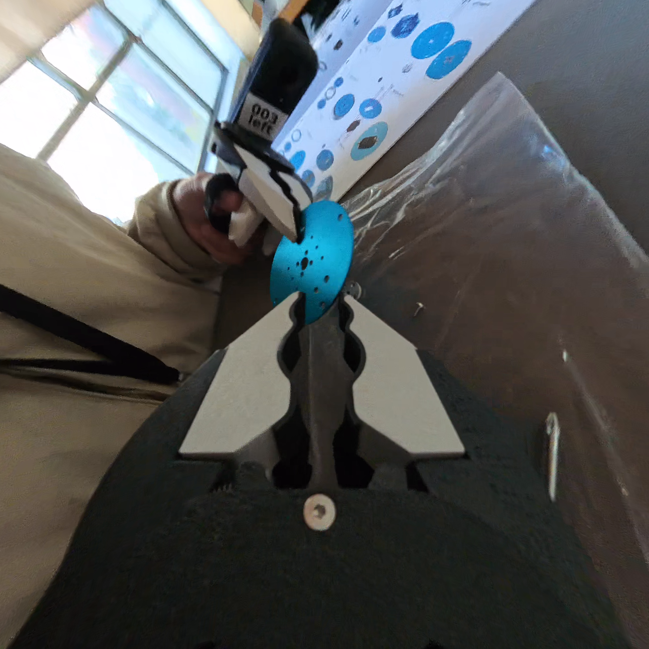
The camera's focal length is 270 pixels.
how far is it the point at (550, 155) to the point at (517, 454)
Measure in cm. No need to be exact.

16 cm

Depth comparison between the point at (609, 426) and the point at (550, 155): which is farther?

the point at (550, 155)

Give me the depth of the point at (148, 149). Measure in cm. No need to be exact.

236 cm

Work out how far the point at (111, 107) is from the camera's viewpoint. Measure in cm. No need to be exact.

219 cm

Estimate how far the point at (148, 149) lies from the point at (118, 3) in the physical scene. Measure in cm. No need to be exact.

163 cm

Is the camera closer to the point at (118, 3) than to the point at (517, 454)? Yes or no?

no

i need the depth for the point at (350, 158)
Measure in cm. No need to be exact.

27 cm

